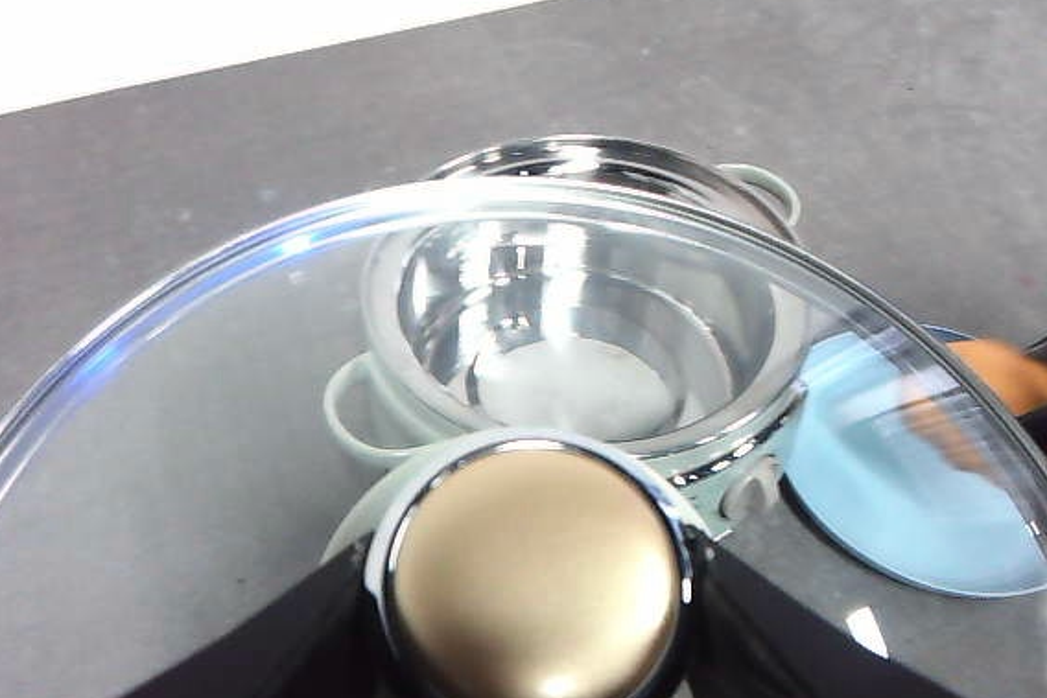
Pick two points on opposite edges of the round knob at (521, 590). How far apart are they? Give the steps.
Actual size ≈ 3.6 cm
Endpoints: (393, 603), (679, 576)
Apparent size = sqrt((679 - 393)^2 + (603 - 576)^2) = 287 px
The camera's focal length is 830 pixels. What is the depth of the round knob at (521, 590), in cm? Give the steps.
Distance from the camera = focal length * actual size / apparent size = 830 * 3.6 / 287 = 10.4 cm
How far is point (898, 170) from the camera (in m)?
0.712
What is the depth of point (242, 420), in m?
0.541
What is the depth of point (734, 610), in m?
0.101
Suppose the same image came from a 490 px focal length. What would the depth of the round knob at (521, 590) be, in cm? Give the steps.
Distance from the camera = focal length * actual size / apparent size = 490 * 3.6 / 287 = 6.1 cm
